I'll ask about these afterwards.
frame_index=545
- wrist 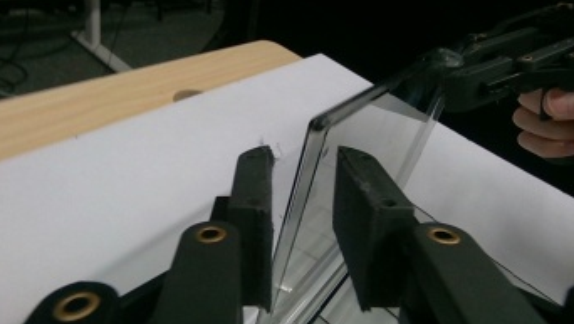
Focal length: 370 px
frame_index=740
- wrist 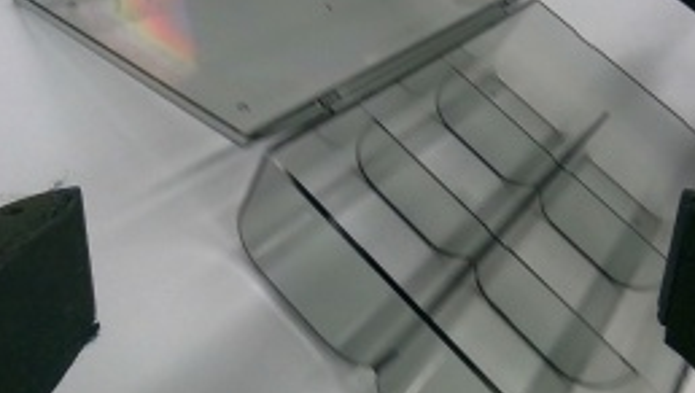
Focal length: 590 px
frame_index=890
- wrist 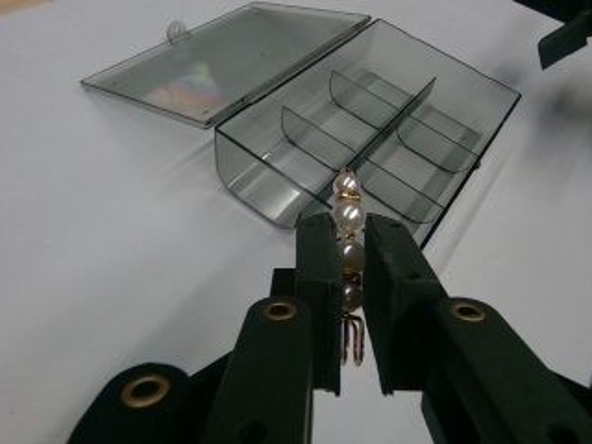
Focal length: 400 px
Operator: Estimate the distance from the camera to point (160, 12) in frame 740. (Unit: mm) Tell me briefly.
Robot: Roughly 235 mm from the viewpoint.
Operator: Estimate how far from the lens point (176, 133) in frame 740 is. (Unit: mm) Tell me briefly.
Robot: About 204 mm.
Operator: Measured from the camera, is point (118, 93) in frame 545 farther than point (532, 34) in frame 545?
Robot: yes
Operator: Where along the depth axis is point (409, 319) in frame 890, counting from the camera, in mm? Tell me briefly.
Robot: Close to 77 mm.
